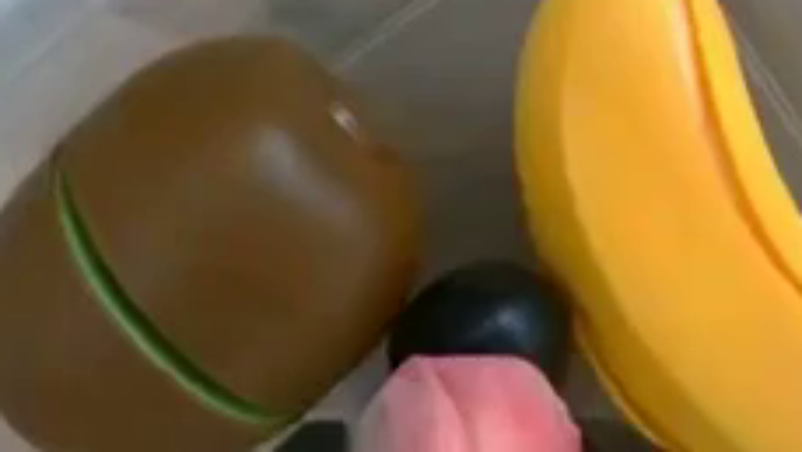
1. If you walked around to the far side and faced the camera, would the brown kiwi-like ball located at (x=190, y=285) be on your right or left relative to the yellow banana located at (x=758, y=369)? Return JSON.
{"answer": "right"}
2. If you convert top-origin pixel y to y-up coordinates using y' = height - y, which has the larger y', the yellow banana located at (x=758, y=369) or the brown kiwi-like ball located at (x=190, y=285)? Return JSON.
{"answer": "the brown kiwi-like ball"}
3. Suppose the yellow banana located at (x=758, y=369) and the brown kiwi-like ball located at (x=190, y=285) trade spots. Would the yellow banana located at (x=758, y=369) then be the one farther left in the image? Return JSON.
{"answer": "yes"}
